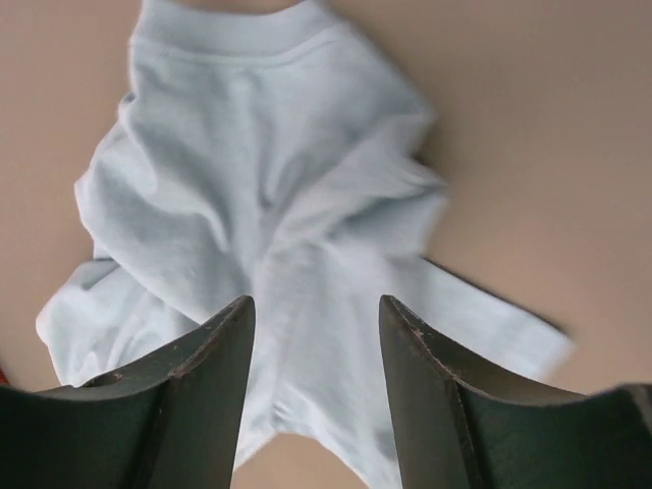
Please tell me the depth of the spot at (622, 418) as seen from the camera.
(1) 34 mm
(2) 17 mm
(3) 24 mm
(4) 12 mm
1
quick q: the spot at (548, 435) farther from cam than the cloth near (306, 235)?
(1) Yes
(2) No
2
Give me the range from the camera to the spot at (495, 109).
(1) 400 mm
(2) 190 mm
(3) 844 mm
2
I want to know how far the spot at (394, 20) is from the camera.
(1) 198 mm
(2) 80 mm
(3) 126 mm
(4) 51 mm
1
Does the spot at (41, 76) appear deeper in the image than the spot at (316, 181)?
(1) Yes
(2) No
1
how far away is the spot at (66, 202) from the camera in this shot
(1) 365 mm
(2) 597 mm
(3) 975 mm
1
